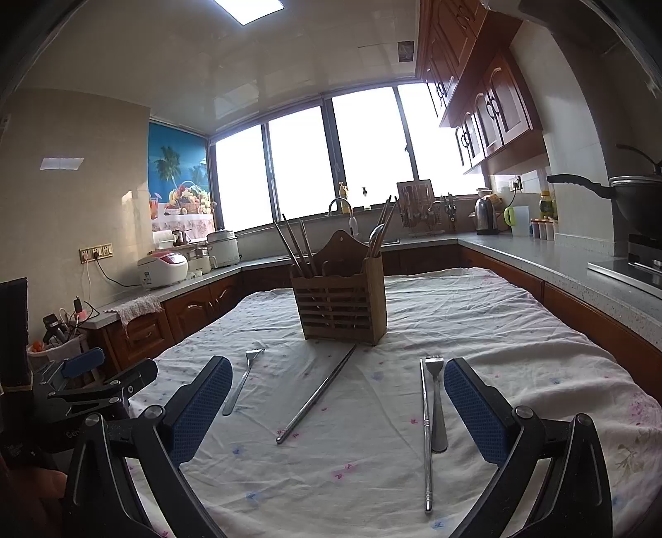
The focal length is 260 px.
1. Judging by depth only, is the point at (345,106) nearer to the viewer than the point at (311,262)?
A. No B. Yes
A
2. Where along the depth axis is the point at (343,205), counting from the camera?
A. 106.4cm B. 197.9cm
B
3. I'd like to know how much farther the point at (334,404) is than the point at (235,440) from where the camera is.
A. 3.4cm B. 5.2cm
B
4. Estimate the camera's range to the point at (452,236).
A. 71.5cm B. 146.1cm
B
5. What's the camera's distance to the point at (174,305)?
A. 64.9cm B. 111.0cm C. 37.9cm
B
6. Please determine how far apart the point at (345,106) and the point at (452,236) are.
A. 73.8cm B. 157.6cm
B
